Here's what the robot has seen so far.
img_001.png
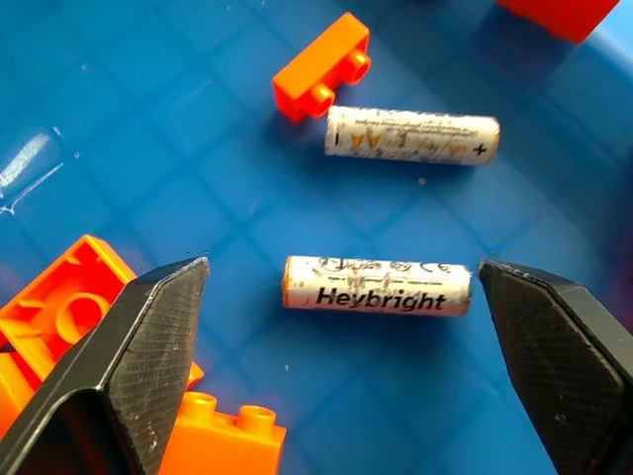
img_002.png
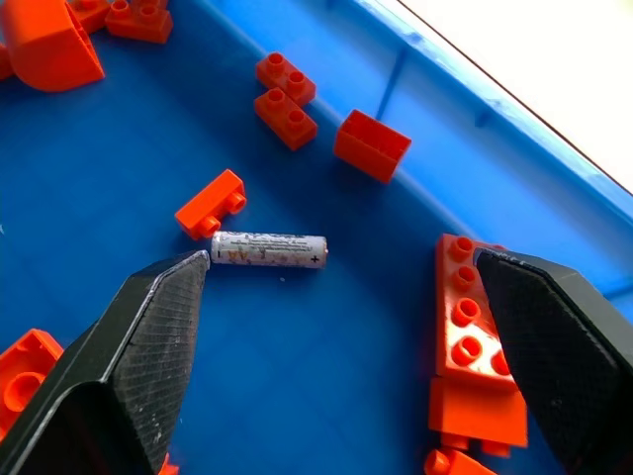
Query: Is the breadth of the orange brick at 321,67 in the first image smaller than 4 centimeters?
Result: Yes
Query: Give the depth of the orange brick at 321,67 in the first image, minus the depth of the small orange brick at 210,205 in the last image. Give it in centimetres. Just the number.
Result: -5.0
